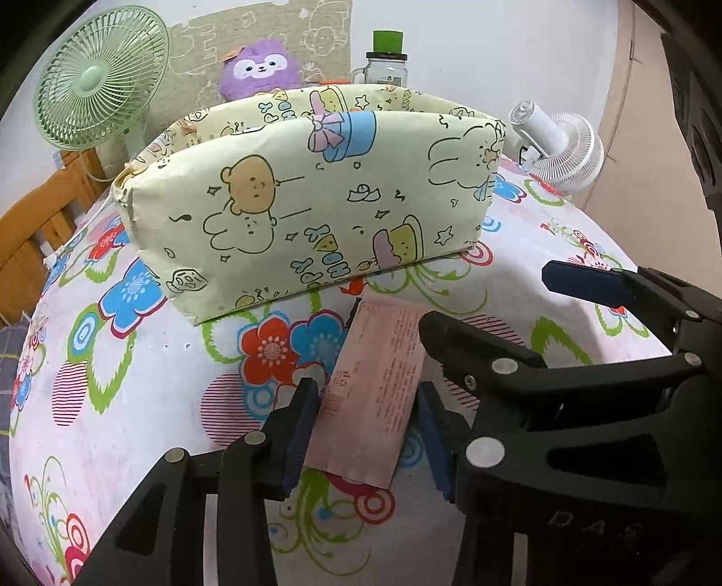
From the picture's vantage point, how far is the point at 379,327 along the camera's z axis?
135 millimetres

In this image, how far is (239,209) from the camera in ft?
0.313

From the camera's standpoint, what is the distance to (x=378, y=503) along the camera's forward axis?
9.6 cm

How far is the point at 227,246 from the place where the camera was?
10.6 centimetres

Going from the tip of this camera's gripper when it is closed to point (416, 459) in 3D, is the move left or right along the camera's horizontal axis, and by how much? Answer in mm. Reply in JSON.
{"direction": "right", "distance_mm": 23}

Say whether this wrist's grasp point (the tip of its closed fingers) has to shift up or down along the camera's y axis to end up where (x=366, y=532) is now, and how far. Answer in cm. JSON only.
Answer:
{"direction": "down", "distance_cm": 5.4}

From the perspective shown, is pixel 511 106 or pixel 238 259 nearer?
pixel 238 259

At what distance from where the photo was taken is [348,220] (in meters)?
0.122

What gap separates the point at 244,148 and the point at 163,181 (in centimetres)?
3.2

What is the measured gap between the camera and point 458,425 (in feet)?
0.253

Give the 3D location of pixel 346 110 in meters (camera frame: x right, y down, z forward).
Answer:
(-0.015, -0.179, 0.193)

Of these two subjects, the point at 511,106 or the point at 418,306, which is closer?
the point at 418,306

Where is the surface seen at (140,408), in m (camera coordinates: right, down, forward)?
(-0.125, 0.052, 0.111)

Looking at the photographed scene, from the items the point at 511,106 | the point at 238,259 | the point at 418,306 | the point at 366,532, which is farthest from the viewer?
the point at 511,106

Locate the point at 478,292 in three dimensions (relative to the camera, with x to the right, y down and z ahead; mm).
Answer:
(72, -14, 165)

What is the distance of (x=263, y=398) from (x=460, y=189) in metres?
0.145

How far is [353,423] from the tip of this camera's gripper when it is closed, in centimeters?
2.3

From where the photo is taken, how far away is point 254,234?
10.7 cm

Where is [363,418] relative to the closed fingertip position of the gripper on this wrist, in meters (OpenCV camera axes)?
(0.000, 0.009, -0.018)

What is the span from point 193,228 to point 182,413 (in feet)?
0.298

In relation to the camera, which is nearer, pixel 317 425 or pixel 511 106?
pixel 317 425

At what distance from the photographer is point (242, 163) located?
0.266 feet

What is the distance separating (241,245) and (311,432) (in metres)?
0.084

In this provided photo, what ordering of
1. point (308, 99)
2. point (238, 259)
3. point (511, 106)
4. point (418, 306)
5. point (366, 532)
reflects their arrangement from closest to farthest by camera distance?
point (366, 532)
point (238, 259)
point (418, 306)
point (308, 99)
point (511, 106)

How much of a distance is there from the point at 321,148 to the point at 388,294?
0.093 metres

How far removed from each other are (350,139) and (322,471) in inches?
5.30

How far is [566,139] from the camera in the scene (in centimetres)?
46.6
